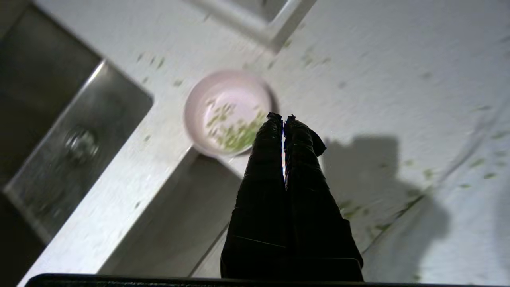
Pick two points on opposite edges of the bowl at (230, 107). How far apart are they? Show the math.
Real size: about 15.2 cm
Edges: (200, 152), (253, 73)
Apparent size = sqrt((253 - 200)^2 + (152 - 73)^2) = 95 px
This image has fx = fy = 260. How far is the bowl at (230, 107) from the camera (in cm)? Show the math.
Distance from the camera = focal length * real size / apparent size = 260 * 15.2 / 95 = 41.6 cm
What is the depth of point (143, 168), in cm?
41.6
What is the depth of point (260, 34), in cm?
38.5
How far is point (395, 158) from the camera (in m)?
0.349
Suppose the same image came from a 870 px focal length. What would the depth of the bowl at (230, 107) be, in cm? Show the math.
Distance from the camera = focal length * real size / apparent size = 870 * 15.2 / 95 = 139.2 cm
